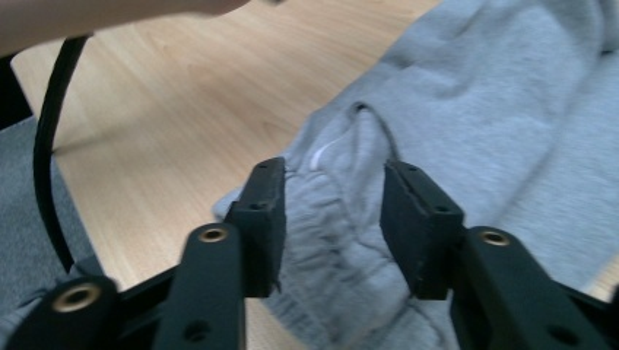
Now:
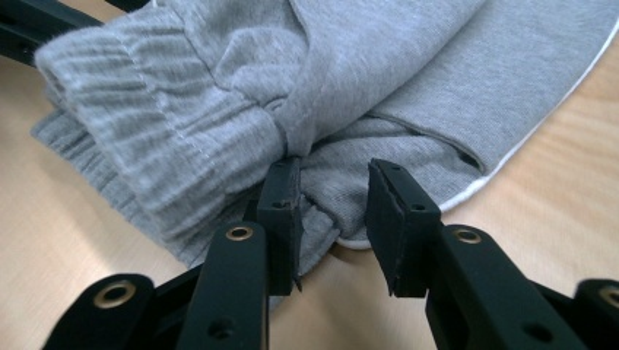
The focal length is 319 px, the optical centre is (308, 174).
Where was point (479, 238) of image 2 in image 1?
on the gripper
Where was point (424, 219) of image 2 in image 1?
on the gripper
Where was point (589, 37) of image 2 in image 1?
out of view
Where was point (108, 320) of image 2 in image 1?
on the gripper
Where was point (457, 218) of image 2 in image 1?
hidden
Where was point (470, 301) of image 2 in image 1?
on the gripper
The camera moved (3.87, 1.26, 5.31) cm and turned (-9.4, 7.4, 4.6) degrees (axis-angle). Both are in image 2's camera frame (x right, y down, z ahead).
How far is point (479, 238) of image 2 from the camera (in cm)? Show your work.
Match in image 1: it moves with the camera, so can't triangulate
Depth ~ 6.6 cm
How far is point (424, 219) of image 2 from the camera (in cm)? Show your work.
Match in image 1: it moves with the camera, so can't triangulate
Depth ~ 6.8 cm
